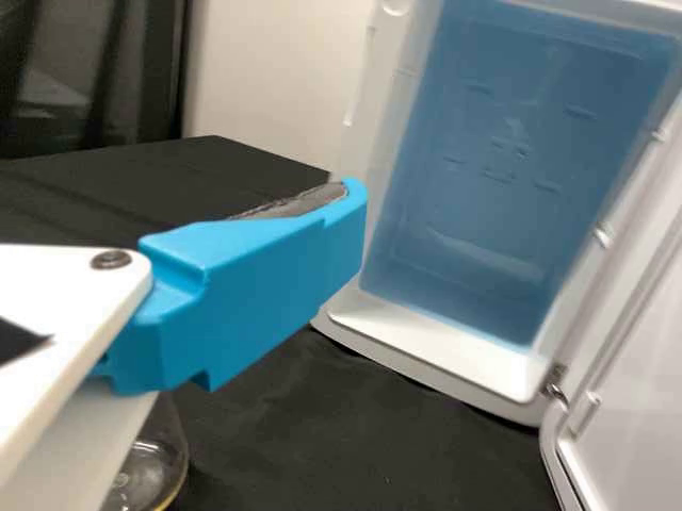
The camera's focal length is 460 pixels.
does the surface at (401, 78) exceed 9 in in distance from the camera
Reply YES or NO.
YES
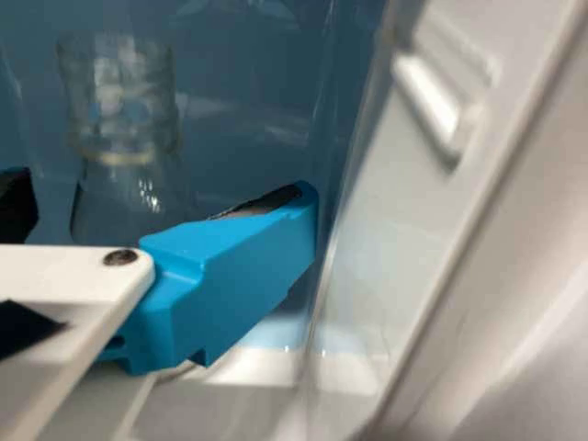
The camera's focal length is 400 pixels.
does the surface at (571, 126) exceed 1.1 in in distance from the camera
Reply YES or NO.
YES
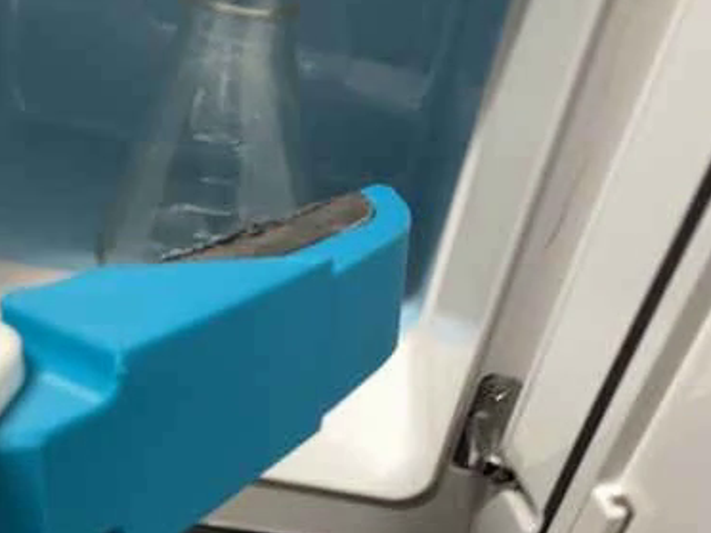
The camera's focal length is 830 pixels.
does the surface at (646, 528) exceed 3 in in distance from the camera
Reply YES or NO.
YES
